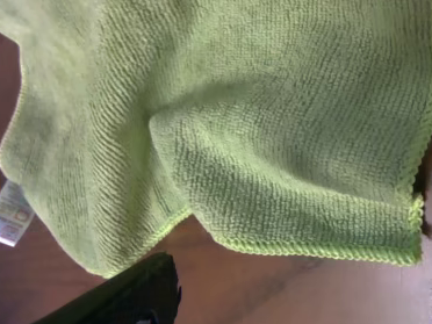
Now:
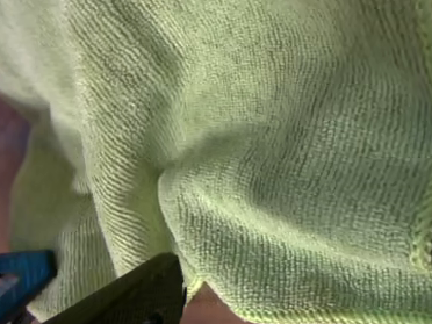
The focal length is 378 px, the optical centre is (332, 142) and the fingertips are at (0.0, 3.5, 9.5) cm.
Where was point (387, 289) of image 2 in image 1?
[362, 229]
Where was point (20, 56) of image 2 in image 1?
out of view
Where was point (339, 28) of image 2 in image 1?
out of view
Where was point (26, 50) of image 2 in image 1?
out of view
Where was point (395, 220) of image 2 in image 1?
[386, 156]
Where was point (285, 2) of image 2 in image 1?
out of view
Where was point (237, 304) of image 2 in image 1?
[222, 233]
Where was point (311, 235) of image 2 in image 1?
[308, 167]
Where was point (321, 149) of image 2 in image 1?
[326, 96]
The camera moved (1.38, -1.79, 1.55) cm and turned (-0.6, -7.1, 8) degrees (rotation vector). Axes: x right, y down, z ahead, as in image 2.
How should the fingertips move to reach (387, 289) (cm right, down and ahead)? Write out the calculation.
Same point in image 1: (362, 229)
Lens distortion: small
Without the rotation = (362, 229) rotated by (0.6, 7.1, -8) degrees = (421, 218)
Shift in y = 218 - 289 = -71 px
Pixels from centre = 218 - 142 = 76 px
Depth = (focal length * move down - pixels from centre * move ahead) / shift = (378 * (-1.79) - 76 * 1.55) / (-71) = (-676.62 - 117.8) / (-71) = -794.42 / (-71) = 11.2 cm
Right of the camera = (x - centre x) * depth / focal length = (387 - 332) * 11.2 / 378 = 1.6 cm
Down from the camera = (y - centre y) * depth / focal length = (289 - 142) * 11.2 / 378 = 4.4 cm
From the fingertips = (right, down, depth) - fingertips = (1.6, 4.4, 11.2) - (0.0, 3.5, 9.5) = (1.6, 0.9, 1.7) cm
Between the fingers? maybe
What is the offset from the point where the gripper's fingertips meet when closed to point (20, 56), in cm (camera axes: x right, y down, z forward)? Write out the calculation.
Same point in image 1: out of view, so can't triangulate
Estimated depth ≈ 21.0 cm
Right of the camera ≈ -17.6 cm
Down from the camera ≈ -4.8 cm
From the fingertips = (right, down, depth) - fingertips = (-17.6, -4.8, 21.0) - (0.0, 3.5, 9.5) = (-17.6, -8.3, 11.5) cm
Between the fingers? no
